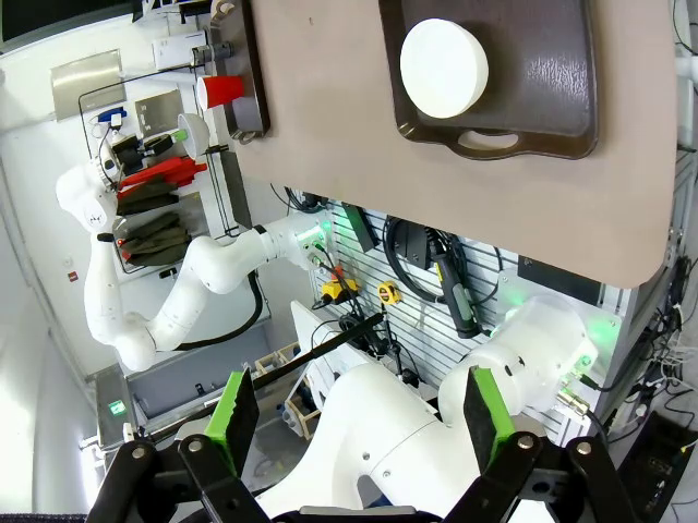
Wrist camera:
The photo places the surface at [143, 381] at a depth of 4.608 metres.
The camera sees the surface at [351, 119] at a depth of 0.637 metres.
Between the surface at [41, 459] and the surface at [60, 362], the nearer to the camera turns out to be the surface at [41, 459].
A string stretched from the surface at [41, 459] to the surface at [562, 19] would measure 4.219 metres.
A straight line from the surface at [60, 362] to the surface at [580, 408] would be 5.179 metres long.
